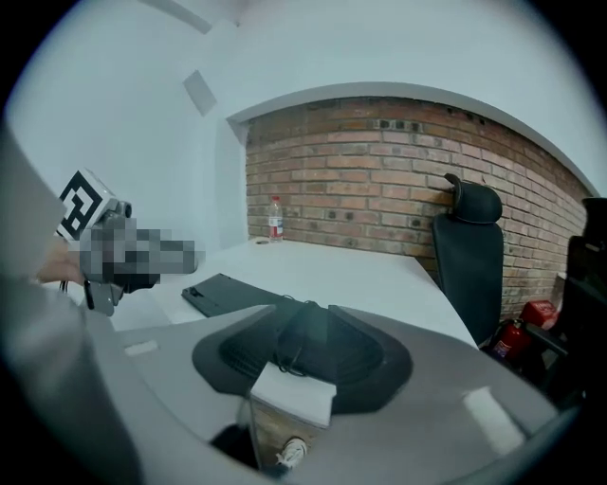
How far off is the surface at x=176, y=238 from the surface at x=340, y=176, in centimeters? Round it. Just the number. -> 83
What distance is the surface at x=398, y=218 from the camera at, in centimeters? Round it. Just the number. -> 53
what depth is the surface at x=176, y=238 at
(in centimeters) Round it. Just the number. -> 58
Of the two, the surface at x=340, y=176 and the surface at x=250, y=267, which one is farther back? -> surface at x=340, y=176
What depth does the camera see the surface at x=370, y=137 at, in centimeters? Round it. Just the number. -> 50
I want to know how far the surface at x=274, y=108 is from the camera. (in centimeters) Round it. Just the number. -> 54
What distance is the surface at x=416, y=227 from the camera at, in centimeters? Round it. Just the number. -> 51
